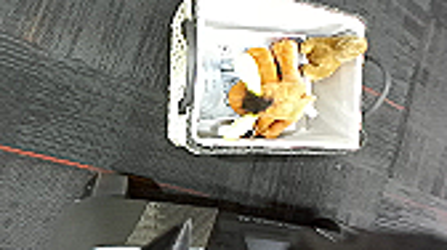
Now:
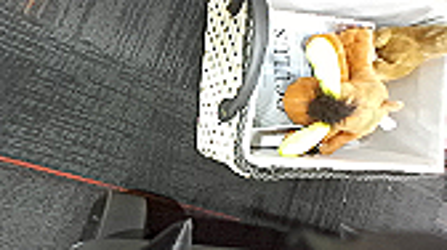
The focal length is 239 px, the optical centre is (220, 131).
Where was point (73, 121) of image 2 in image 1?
[69, 120]
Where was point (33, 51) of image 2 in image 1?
[36, 69]
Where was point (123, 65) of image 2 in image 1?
[107, 76]
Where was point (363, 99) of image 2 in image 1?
[285, 95]
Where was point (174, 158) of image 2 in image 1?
[150, 147]
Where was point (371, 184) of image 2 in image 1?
[321, 164]
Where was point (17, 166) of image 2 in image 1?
[27, 156]
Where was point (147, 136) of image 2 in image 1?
[128, 131]
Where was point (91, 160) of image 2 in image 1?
[85, 150]
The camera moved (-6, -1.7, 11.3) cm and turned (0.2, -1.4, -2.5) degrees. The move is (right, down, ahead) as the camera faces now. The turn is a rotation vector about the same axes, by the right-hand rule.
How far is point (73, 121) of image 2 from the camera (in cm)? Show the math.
Same point in image 1: (69, 120)
Lens distortion: small
With the camera's turn undone = (69, 120) rotated by (-0.2, 1.4, 2.5) degrees = (78, 115)
Parallax in y = 115 - 121 = -6 px, too small to triangulate
Estimated depth ~ 34.7 cm
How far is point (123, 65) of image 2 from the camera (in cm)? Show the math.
Same point in image 1: (107, 76)
Lens distortion: small
With the camera's turn undone = (107, 76) rotated by (-0.2, 1.4, 2.5) degrees = (117, 73)
Parallax in y = 73 - 65 = 8 px, too small to triangulate
Estimated depth ~ 36.9 cm
